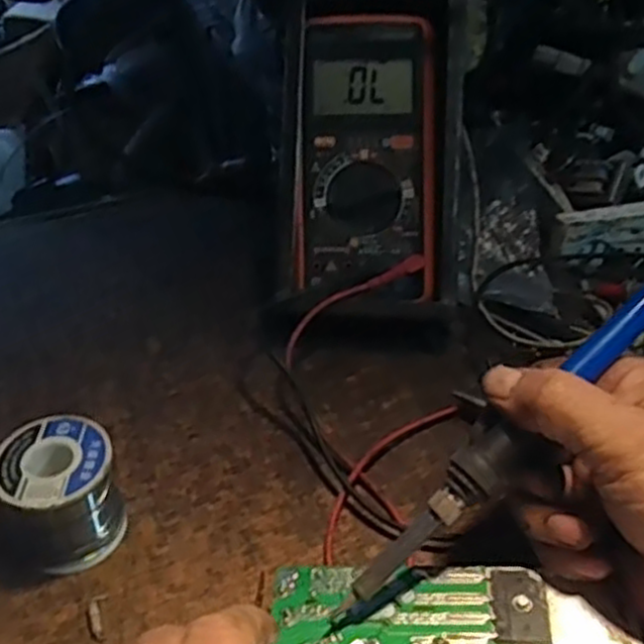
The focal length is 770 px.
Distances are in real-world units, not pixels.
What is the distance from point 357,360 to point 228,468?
108 mm

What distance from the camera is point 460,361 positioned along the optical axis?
0.464 m

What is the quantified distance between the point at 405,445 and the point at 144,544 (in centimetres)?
14.4

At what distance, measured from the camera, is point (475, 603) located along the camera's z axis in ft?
0.996

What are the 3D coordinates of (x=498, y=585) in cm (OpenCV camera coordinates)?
(7.0, 10.4, 30.6)

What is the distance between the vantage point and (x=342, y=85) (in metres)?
0.467

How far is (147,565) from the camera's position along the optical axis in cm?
35.7

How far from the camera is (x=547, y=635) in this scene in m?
0.290

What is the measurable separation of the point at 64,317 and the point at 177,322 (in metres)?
0.076

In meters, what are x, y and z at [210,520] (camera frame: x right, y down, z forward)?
(-0.055, 0.097, 0.376)

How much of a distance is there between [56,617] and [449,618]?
170 millimetres

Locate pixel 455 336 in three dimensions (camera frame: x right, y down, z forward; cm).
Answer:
(8.4, 0.9, 48.2)

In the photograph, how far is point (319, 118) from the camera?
46.8 cm

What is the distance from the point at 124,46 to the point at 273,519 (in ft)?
5.556

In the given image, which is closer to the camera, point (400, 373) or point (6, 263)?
point (400, 373)

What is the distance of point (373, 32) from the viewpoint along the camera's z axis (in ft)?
1.561

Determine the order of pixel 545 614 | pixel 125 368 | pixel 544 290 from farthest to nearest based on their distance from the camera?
pixel 544 290, pixel 125 368, pixel 545 614

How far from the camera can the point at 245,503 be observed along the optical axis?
1.258 feet

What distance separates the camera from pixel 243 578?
351 millimetres

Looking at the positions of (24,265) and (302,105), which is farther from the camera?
(24,265)

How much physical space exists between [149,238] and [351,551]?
0.998 ft

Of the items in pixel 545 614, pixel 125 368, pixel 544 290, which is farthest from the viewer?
pixel 544 290
